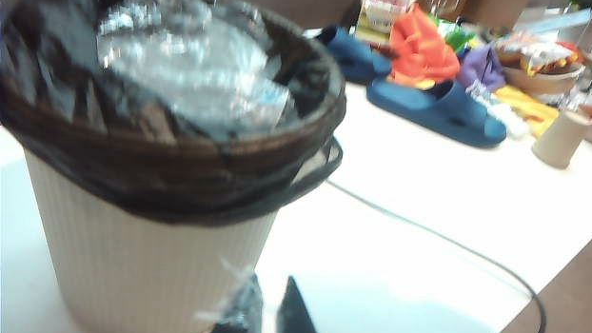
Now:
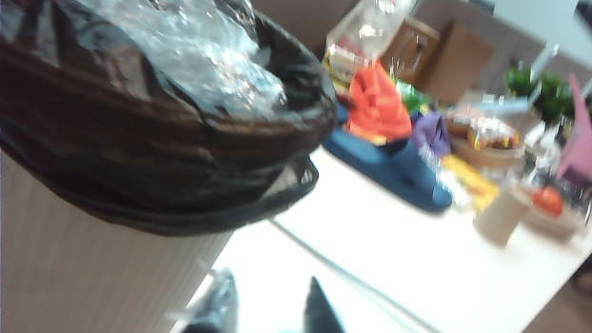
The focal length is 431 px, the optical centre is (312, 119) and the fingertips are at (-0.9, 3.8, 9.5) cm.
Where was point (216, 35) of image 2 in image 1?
[229, 59]
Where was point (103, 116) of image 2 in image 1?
[145, 161]
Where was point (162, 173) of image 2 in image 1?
[198, 190]
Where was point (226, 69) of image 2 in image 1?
[237, 94]
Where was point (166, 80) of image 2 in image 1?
[186, 123]
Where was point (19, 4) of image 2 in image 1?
[70, 85]
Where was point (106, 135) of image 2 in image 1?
[150, 173]
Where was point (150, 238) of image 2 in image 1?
[205, 230]
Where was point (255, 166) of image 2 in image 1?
[271, 171]
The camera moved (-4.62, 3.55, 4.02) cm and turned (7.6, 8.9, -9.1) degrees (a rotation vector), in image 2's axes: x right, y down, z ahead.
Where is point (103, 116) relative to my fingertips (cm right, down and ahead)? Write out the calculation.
Match in image 1: (145, 161)
Lens distortion: small
Corrected for the turn = (145, 161) rotated by (-7.6, -8.9, 9.1) degrees = (48, 190)
Disparity in y = 190 − 116 = 74 px
Pixels from centre = 190 − 119 = 71 px
Depth = (focal length × move down − pixels from centre × move ahead) / disparity = (431 × 3.55 − 71 × 4.02) / 74 = (1530.05 − 285.42) / 74 = 1244.63 / 74 = 16.8 cm
Right of the camera = (x − centre x) × depth / focal length = (103 − 312) × 16.8 / 431 = -8.1 cm
Down from the camera = (y − centre y) × depth / focal length = (116 − 119) × 16.8 / 431 = -0.1 cm
From the fingertips = (right, down, depth) − fingertips = (-8.1, -0.1, 16.8) − (-0.9, 3.8, 9.5) = (-7.2, -3.9, 7.3) cm
Would the fingertips close on that exact spot? no
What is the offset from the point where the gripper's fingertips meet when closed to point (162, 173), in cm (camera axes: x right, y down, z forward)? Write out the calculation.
Match in image 1: (198, 190)
Lens distortion: small
Corrected for the turn = (198, 190) rotated by (-7.6, -8.9, 9.1) degrees = (102, 230)
Disparity in x = 102 − 162 = -60 px
Pixels from centre = 102 − 312 = -210 px
Depth = (focal length × move right − pixels from centre × move ahead) / disparity = (431 × (-4.62) − (-210) × 4.02) / (-60) = (-1991.22 − (-844.2)) / (-60) = -1147.02 / (-60) = 19.1 cm
Right of the camera = (x − centre x) × depth / focal length = (162 − 312) × 19.1 / 431 = -6.6 cm
Down from the camera = (y − centre y) × depth / focal length = (173 − 119) × 19.1 / 431 = 2.4 cm
From the fingertips = (right, down, depth) − fingertips = (-6.6, 2.4, 19.1) − (-0.9, 3.8, 9.5) = (-5.7, -1.4, 9.6) cm
Would the fingertips close on that exact spot? no
